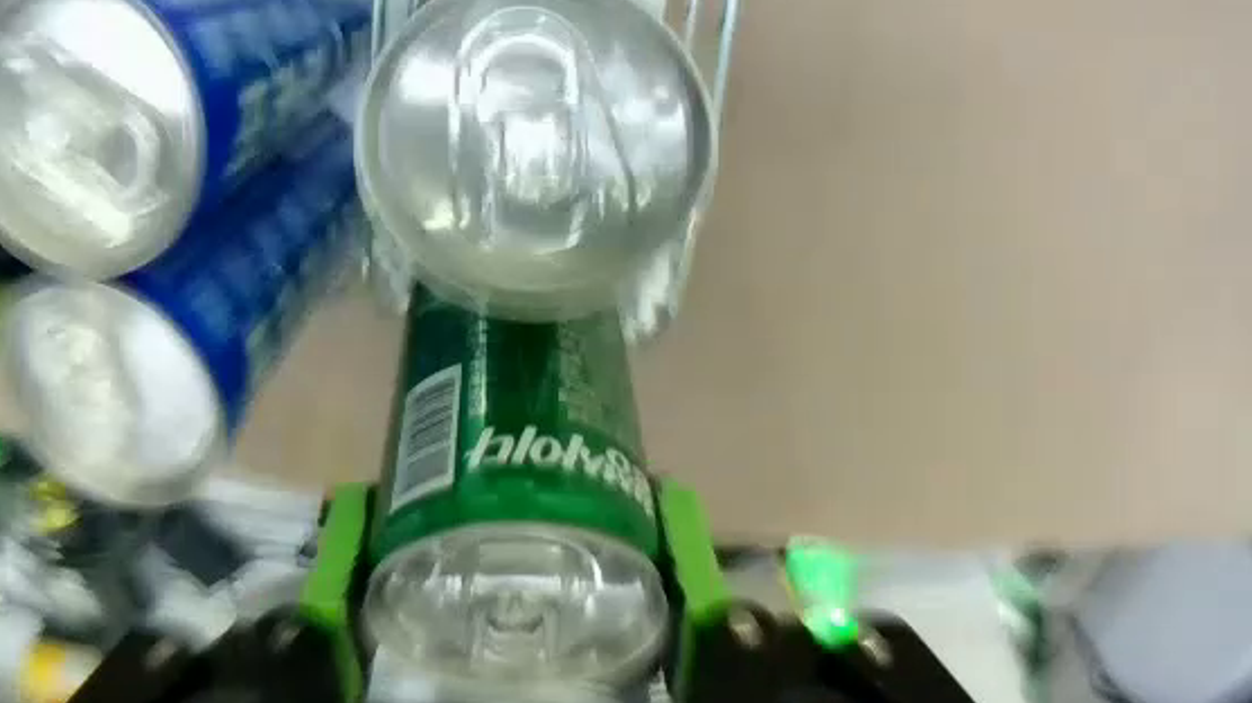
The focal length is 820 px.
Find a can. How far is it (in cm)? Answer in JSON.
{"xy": [516, 519], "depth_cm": 11.0}
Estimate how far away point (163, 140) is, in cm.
12.0
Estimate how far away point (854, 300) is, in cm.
28.3
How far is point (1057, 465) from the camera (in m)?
0.31
